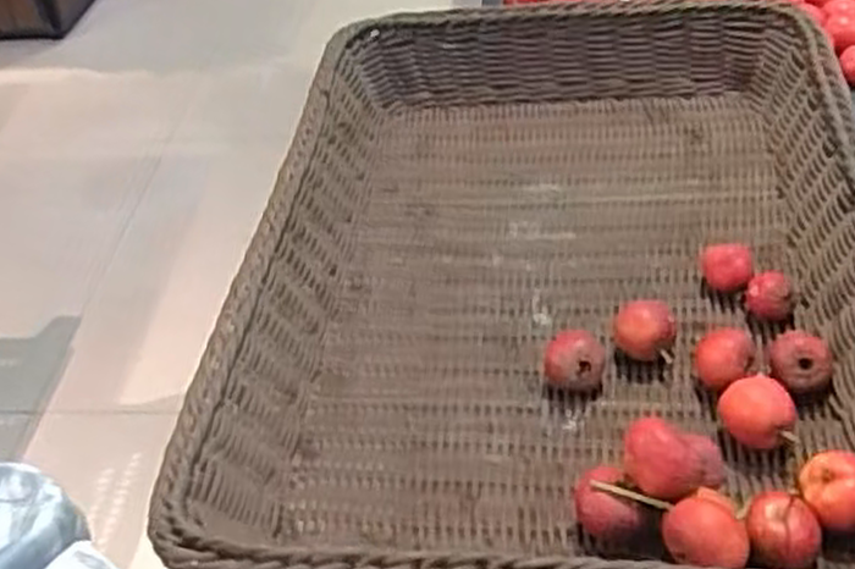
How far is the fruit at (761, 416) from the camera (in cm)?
50.6
